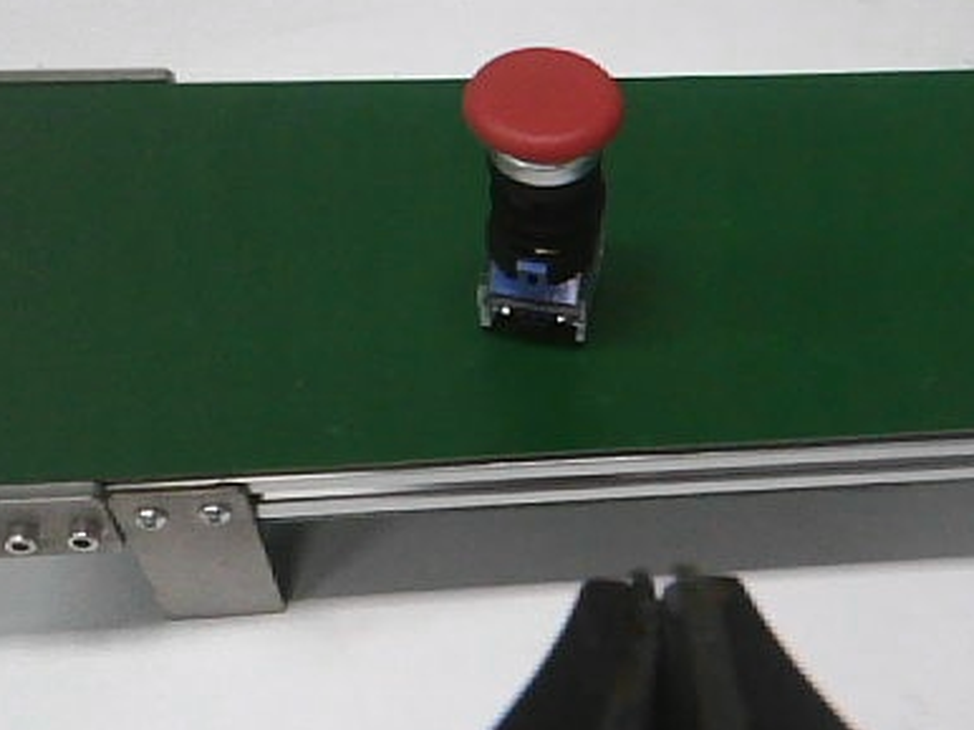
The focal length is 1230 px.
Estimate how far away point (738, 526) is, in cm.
39.3
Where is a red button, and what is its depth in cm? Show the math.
Position in the image: (541, 104)
Edge pixels: (465, 106), (621, 106)
Apparent span = 621 - 465 = 156 px
True span: about 3.7 cm
Distance = focal length * true span / apparent span = 1230 * 3.7 / 156 = 29.2 cm
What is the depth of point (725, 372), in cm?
34.1
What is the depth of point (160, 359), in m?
0.33
